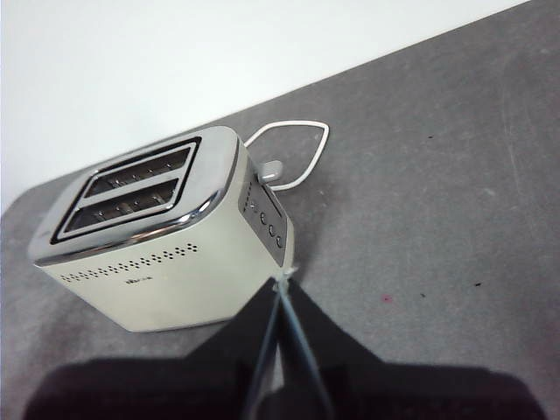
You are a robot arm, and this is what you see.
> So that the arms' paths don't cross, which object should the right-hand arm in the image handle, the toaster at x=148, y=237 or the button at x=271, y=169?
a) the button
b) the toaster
a
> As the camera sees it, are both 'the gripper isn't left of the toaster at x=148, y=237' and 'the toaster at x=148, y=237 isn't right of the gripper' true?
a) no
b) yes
b
